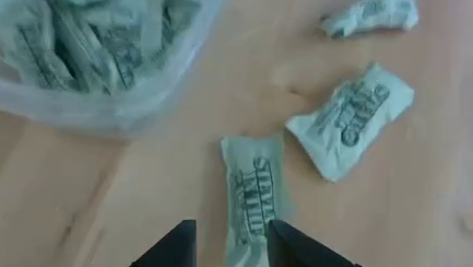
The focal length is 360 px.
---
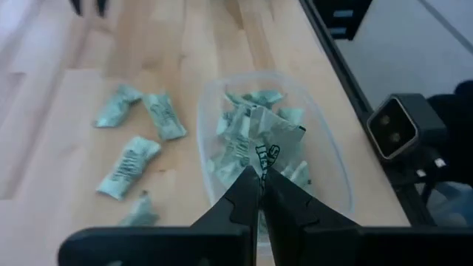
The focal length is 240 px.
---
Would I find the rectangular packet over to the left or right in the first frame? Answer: right
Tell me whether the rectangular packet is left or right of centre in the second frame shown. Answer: left
